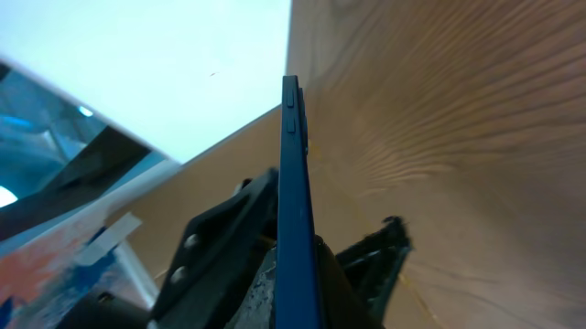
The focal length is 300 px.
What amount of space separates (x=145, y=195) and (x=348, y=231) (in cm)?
59.2

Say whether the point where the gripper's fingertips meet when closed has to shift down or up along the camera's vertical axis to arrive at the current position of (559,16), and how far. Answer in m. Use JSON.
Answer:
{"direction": "up", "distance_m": 0.128}

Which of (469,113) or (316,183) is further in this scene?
(316,183)

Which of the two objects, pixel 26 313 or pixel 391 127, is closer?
pixel 391 127

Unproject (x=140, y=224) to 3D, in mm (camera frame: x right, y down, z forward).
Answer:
(-417, 172, 826)

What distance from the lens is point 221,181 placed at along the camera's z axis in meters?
0.867

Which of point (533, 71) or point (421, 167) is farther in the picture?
point (421, 167)

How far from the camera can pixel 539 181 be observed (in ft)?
0.883

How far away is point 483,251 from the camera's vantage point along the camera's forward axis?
1.356 ft

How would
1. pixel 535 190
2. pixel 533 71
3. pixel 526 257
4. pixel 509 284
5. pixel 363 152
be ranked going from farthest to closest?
pixel 363 152 → pixel 509 284 → pixel 526 257 → pixel 535 190 → pixel 533 71

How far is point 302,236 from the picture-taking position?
8.1cm

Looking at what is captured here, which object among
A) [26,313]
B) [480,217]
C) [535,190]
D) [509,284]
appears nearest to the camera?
[535,190]

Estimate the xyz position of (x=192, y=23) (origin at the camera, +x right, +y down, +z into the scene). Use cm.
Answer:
(-13.3, -19.1, 40.4)

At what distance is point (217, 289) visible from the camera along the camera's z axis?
0.124 meters

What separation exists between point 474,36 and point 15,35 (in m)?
0.440

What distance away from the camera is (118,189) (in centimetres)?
83.5

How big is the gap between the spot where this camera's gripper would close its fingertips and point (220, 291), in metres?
0.046

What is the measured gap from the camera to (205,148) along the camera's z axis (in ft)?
2.861

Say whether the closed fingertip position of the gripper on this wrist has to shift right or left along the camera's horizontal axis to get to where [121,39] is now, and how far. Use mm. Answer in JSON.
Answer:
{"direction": "left", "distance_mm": 210}

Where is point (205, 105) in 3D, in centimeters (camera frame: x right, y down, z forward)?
(-18.4, -12.5, 64.6)

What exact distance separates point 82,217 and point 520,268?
0.972 meters

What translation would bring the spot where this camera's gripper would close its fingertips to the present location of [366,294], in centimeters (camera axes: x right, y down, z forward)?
(3.5, 2.4, 3.8)

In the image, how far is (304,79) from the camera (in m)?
0.647

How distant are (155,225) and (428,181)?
71.6cm

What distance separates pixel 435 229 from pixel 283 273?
0.510 meters

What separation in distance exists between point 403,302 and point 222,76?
766 mm

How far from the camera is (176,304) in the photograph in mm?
121
